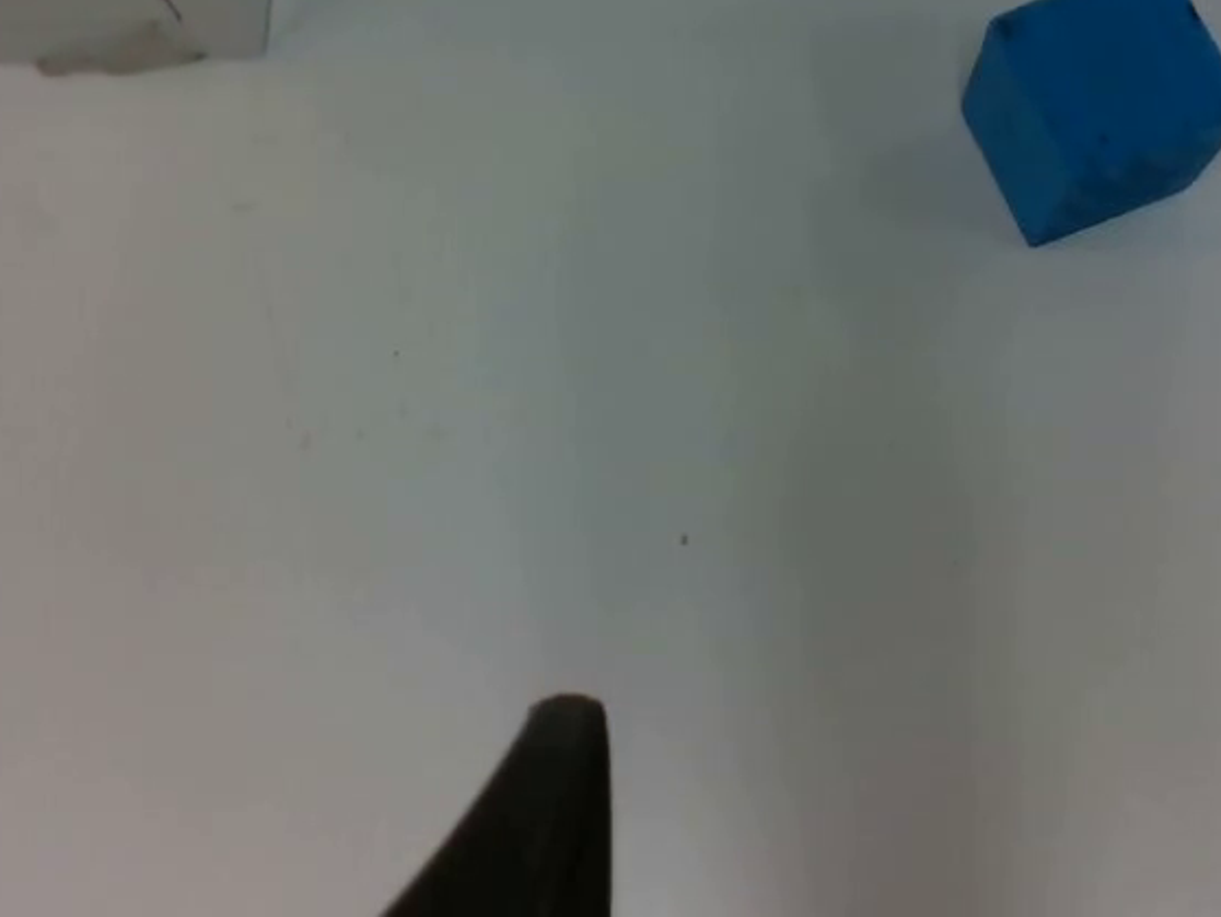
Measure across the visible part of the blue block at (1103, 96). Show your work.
Real size ≈ 6.8 cm
Edges: (982, 157), (1215, 40)
Size in pixels = √((1215 - 982)² + (157 - 40)²) = 261 px
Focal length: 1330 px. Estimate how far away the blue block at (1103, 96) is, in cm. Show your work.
Depth = focal length × real size / size in pixels = 1330 × 6.8 / 261 = 34.7 cm
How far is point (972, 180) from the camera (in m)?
0.392
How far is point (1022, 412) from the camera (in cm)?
37.3
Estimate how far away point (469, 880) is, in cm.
8.7
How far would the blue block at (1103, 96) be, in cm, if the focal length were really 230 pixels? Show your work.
Depth = focal length × real size / size in pixels = 230 × 6.8 / 261 = 6.0 cm
